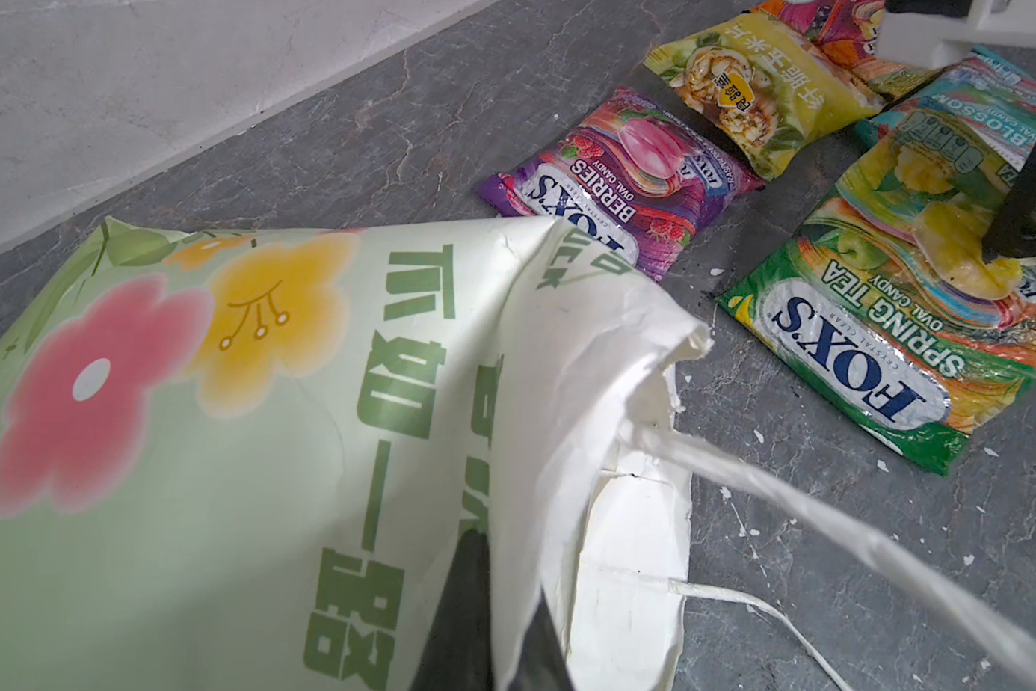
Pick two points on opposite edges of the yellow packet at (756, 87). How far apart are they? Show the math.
Physical span ≈ 9.5 cm
Opposite edges: (719, 127), (804, 38)
Apparent span = √((804 - 719)² + (127 - 38)²) = 123 px
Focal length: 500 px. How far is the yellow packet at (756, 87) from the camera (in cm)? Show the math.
Depth = focal length × physical span / apparent span = 500 × 9.5 / 123 = 38.6 cm
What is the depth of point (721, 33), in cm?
37.7
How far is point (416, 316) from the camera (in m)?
0.125
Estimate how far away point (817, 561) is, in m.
0.245
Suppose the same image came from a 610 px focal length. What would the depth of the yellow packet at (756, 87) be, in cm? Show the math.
Depth = focal length × physical span / apparent span = 610 × 9.5 / 123 = 47.1 cm
